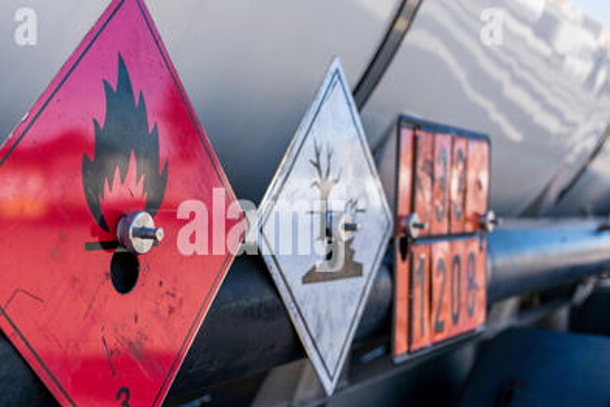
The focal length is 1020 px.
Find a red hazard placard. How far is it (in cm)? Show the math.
Position in the image: (440, 235)
Edge pixels: (433, 347), (443, 126)
Size in pixels = √((443 − 433)² + (347 − 126)²) = 221 px
True size ≈ 28.4 cm
Distance = focal length × true size ÷ size in pixels = 1020 × 28.4 ÷ 221 = 131.1 cm
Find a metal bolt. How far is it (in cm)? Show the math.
Position in the image: (138, 232)
Edge pixels: (118, 226), (162, 240)
Size in pixels = √((162 − 118)² + (240 − 226)²) = 46 px
True size ≈ 3.5 cm
Distance = focal length × true size ÷ size in pixels = 1020 × 3.5 ÷ 46 = 77.6 cm
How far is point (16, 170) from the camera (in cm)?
71.1
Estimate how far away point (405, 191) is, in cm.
122.9
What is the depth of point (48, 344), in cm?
73.5
